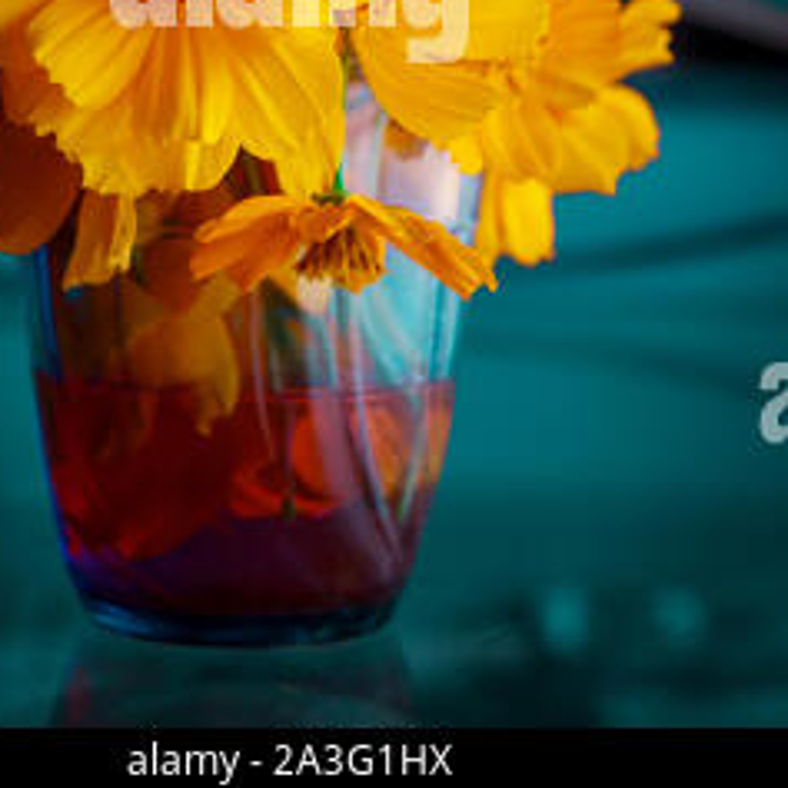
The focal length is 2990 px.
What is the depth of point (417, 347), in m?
0.472
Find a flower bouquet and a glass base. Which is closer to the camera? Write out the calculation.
Flower bouquet: at (227, 121), depth ~ 41.3 cm
Glass base: at (237, 626), depth ~ 46.8 cm
Comparison: 41.3 < 46.8
Closer: flower bouquet
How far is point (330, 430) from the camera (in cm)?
46.1
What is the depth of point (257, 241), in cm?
42.9
